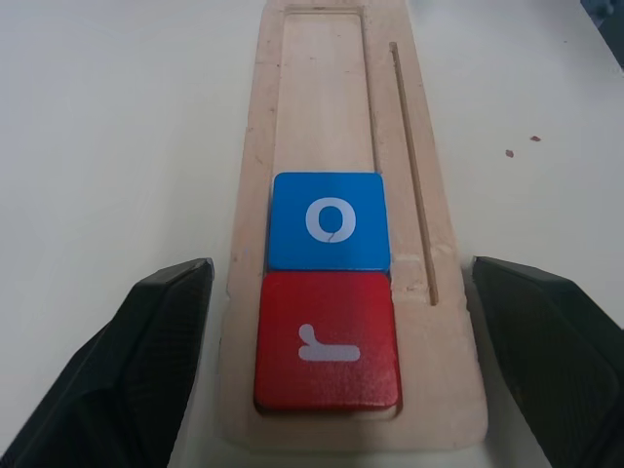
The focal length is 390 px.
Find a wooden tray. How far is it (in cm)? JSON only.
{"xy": [338, 104], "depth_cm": 13.1}
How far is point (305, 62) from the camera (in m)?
0.143
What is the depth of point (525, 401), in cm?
7.4
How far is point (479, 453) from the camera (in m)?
0.086
